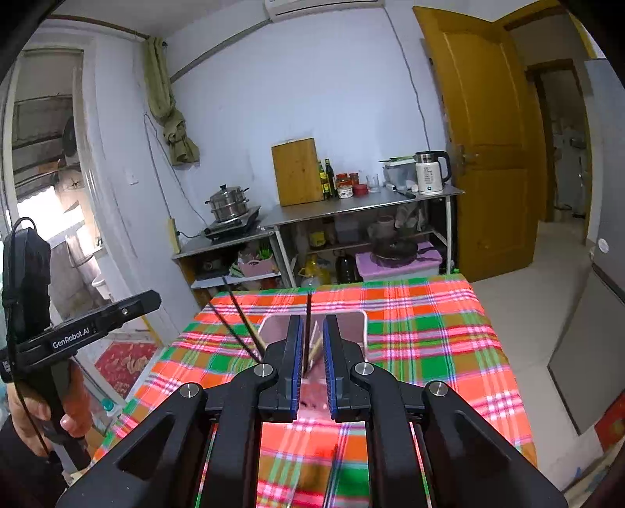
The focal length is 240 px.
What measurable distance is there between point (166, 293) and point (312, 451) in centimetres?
143.3

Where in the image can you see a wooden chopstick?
(307, 337)

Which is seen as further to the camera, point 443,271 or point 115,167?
point 443,271

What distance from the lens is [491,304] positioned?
1240 millimetres

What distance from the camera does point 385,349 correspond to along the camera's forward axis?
1.288ft

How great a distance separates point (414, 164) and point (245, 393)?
1504 millimetres

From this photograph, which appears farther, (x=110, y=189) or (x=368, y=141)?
(x=368, y=141)

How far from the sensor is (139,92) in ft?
3.268

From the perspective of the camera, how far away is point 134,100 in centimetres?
98.1

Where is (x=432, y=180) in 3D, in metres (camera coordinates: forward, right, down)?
(1.124, 0.657, -0.441)

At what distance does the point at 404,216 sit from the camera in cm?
154.1

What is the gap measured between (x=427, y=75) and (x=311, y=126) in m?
0.967

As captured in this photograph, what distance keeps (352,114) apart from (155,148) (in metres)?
1.367

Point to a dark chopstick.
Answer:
(309,309)

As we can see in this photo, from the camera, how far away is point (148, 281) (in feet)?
3.991

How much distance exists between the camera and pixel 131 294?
3.971 feet

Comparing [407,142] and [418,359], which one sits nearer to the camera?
[418,359]

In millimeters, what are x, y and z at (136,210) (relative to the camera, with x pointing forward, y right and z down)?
(1132, -1035, -308)

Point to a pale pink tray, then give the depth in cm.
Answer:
(348,321), 32.4 cm

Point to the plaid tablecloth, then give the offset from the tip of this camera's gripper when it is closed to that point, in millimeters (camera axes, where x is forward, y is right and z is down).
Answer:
(430,332), offset (262, 219, 93)

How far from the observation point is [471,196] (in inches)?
47.84
